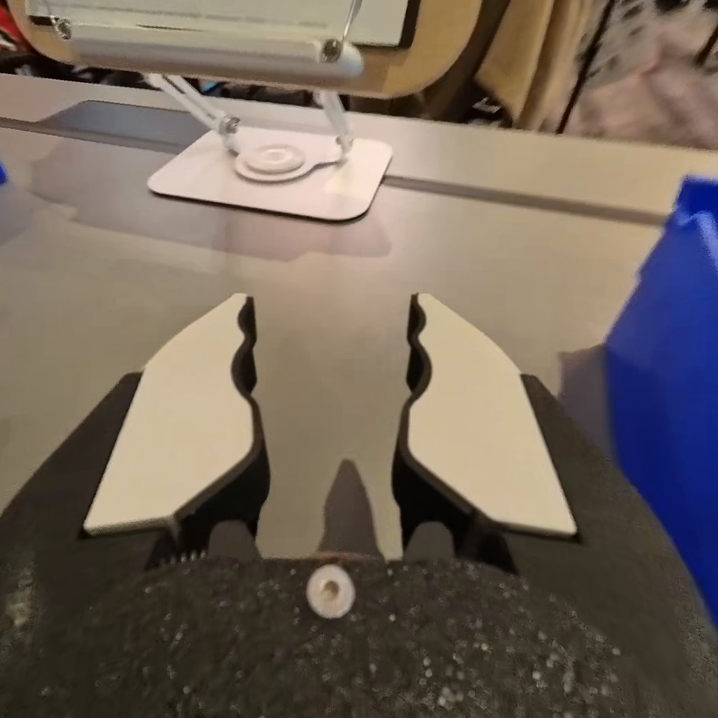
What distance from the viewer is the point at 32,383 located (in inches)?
8.61

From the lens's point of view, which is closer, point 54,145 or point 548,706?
point 548,706

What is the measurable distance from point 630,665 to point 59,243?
1.321ft

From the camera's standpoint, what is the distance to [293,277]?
11.23 inches

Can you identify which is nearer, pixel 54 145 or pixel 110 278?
pixel 110 278

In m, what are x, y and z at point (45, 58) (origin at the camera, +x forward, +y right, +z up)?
(0.971, -0.895, 0.860)

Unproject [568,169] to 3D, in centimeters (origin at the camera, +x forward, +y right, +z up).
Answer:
(40.1, 21.8, 20.1)

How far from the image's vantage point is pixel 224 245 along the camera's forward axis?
30.6cm

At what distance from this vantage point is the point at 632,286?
0.29 meters

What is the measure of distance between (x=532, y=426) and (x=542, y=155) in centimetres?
44.6

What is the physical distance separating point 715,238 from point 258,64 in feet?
0.84

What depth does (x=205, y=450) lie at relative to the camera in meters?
0.07

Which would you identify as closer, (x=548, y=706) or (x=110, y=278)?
(x=548, y=706)

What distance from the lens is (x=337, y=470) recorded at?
197 millimetres

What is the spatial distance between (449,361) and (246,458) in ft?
0.17

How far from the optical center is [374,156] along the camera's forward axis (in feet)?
1.32

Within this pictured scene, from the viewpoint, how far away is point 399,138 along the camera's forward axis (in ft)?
1.45

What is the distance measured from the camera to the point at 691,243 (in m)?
0.16

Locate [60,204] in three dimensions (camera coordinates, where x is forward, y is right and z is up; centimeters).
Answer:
(33.7, -28.4, 14.7)

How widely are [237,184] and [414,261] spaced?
19.9cm

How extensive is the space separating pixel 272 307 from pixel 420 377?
18.6 cm

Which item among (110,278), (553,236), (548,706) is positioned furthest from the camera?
(553,236)

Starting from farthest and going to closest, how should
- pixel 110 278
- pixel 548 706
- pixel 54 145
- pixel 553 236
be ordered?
pixel 54 145 > pixel 553 236 > pixel 110 278 > pixel 548 706
